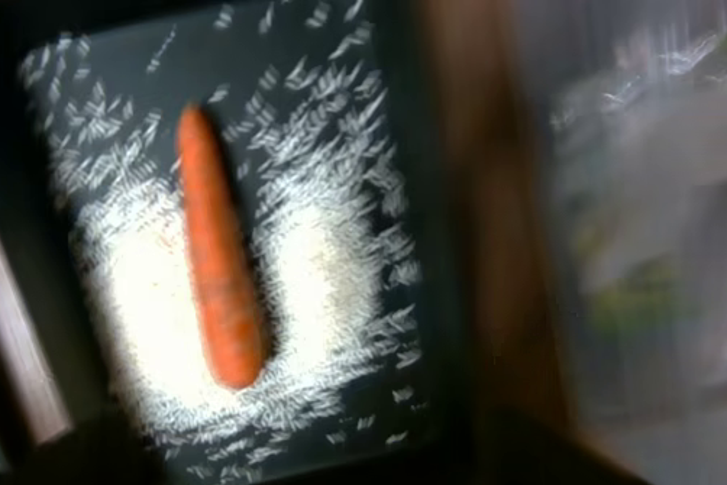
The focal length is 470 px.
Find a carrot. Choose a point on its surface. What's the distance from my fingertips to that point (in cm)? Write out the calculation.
Where the fingertips would meet: at (297, 427), depth ≈ 9.5 cm
Carrot: at (220, 275), depth ≈ 22.4 cm
Ahead = object depth - fingertip depth = 22.4 - 9.5 = 12.9 cm
Right of the fingertips ≈ -3.8 cm
Down from the fingertips ≈ -2.7 cm
Straight-line distance = sqrt(ahead^2 + right^2 + down^2) = sqrt(12.9^2 + (-3.8)^2 + (-2.7)^2) = 13.7 cm
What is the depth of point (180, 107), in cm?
22.5
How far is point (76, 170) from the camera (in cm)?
22.8
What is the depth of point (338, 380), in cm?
25.9
